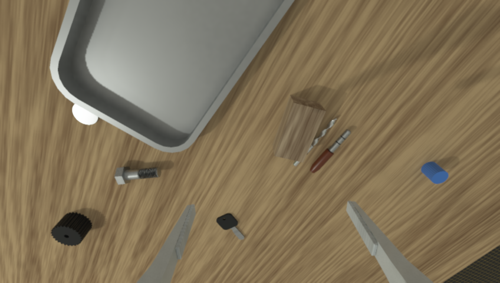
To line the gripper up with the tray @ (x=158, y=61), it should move 9.8 centimeters left and 8.7 centimeters up.
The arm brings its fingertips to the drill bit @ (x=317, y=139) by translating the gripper 5.8 centimeters right, 0.6 centimeters up and 10.8 centimeters forward.
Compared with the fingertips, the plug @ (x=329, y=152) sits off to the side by 7.2 centimeters right.
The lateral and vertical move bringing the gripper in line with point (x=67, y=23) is 15.9 centimeters left and 11.6 centimeters up.
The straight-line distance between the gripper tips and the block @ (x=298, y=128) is 9.6 centimeters.
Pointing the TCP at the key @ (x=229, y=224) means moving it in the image down.
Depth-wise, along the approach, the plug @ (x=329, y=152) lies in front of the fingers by 10.5 centimeters.
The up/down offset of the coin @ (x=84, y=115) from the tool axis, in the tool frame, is 3.3 centimeters up.
